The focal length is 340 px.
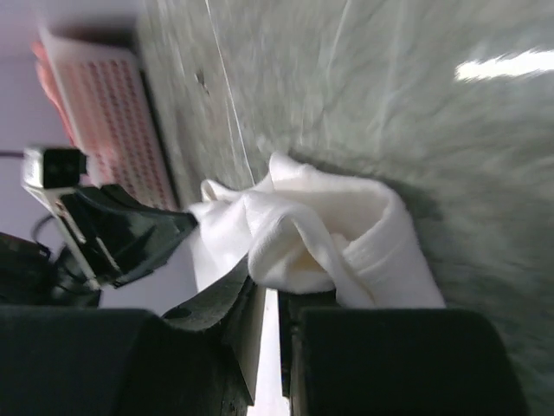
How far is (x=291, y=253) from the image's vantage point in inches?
4.04

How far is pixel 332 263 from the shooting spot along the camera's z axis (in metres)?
0.090

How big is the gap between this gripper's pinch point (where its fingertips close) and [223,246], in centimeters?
4.4

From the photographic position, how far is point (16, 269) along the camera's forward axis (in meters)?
0.324

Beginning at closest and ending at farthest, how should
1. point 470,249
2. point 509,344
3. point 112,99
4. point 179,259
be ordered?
point 509,344, point 470,249, point 112,99, point 179,259

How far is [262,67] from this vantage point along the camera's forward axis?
0.454ft

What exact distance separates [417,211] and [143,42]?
1.398 feet

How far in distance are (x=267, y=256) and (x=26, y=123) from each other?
728mm

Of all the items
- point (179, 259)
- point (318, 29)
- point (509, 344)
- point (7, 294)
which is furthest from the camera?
point (179, 259)

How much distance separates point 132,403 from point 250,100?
14.0 cm

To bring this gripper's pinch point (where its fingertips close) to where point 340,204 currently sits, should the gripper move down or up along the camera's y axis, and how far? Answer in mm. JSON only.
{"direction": "up", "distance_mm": 19}

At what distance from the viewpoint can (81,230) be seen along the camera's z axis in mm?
308

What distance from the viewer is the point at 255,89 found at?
0.151 meters

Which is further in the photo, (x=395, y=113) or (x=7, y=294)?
(x=7, y=294)

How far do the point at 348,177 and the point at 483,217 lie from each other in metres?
0.043

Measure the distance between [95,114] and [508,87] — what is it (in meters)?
0.504

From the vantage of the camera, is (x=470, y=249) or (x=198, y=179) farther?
(x=198, y=179)

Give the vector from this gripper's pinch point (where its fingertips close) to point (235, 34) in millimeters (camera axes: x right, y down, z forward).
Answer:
(-17, -96, 4)

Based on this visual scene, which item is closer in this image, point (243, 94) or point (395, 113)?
point (395, 113)

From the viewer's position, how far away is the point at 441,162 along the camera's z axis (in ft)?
0.240

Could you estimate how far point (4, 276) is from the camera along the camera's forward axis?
0.319 m

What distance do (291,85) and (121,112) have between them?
1.413 feet

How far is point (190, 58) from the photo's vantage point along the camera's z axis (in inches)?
9.20

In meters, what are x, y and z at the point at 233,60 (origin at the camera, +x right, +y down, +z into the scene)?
(-0.025, -0.071, 0.164)

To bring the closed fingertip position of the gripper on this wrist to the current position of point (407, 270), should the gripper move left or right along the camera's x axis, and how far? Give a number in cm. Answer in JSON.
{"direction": "right", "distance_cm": 3.5}

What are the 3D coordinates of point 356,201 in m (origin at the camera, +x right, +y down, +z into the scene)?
(0.020, -0.001, 0.096)

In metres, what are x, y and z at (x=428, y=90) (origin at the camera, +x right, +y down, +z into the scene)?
(0.030, -0.024, 0.071)
